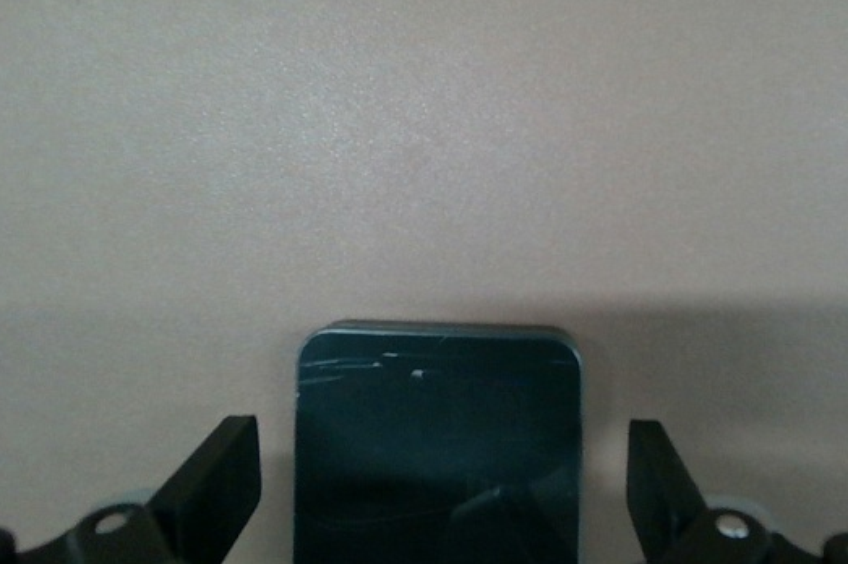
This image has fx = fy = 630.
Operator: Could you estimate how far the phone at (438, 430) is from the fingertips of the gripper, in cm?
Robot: About 0.6 centimetres from the phone at (438, 430).
